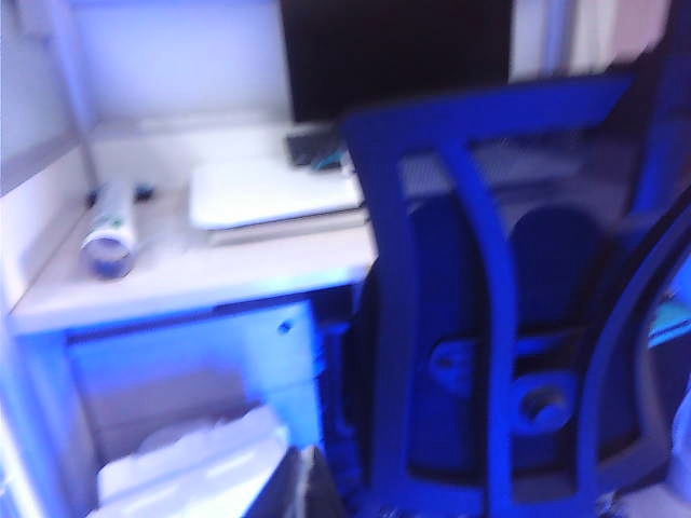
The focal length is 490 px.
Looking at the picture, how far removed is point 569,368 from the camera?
2.005 feet

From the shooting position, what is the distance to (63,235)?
2.953 ft

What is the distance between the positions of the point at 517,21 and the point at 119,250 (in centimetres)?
113.4

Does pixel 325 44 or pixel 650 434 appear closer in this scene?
pixel 650 434

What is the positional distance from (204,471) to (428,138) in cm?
52.8

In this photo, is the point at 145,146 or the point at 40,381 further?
the point at 145,146

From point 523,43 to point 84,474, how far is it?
1.38 metres

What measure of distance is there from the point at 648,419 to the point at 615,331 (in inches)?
8.94

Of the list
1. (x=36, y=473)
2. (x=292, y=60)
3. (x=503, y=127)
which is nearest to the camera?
(x=503, y=127)

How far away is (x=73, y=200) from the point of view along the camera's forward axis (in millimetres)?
1007

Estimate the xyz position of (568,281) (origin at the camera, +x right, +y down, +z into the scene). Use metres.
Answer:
(0.240, 0.023, 0.551)

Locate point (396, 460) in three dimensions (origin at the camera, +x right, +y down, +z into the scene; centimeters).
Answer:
(6.0, 28.5, 69.9)

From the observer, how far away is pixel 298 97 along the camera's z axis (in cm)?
105.1

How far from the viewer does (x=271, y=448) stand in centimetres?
68.2

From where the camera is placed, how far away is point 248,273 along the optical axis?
0.72m

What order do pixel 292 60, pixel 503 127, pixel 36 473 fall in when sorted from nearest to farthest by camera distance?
pixel 503 127 → pixel 36 473 → pixel 292 60

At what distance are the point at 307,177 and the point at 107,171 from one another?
52.0 centimetres

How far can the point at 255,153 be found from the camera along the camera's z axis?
4.115ft

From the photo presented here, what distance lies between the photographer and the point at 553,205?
18.96 inches

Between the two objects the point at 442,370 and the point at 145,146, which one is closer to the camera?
the point at 442,370

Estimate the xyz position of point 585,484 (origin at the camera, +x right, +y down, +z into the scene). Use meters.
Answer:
(0.319, 0.309, 0.680)

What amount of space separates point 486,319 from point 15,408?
22.47 inches

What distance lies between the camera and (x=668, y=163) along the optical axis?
1.234 ft
